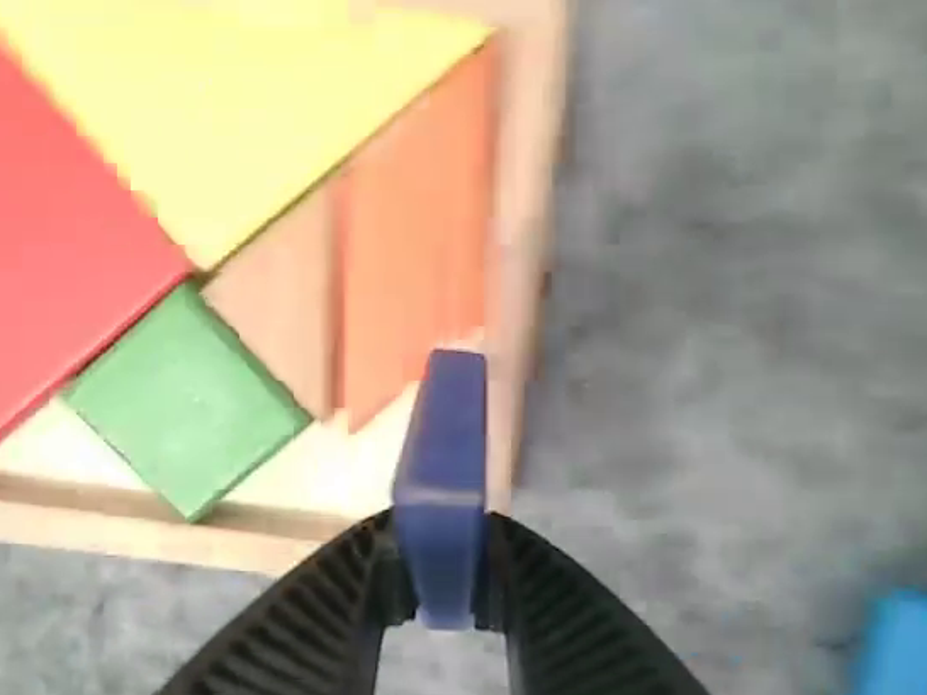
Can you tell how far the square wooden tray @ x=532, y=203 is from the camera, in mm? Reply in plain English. The range from the camera to the square wooden tray @ x=532, y=203 is 142 mm.
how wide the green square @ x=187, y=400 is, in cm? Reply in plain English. The real width of the green square @ x=187, y=400 is roughly 3.4 cm.
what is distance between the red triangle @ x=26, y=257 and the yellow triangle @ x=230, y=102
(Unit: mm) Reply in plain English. The yellow triangle @ x=230, y=102 lies at a distance from the red triangle @ x=26, y=257 of about 49 mm.
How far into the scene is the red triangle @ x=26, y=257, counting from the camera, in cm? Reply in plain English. The red triangle @ x=26, y=257 has a depth from the camera of 14.4 cm.
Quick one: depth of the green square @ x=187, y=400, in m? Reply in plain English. The green square @ x=187, y=400 lies at roughly 0.151 m from the camera.
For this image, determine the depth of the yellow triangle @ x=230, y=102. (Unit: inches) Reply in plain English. In camera coordinates, the yellow triangle @ x=230, y=102 has a depth of 5.4 in.
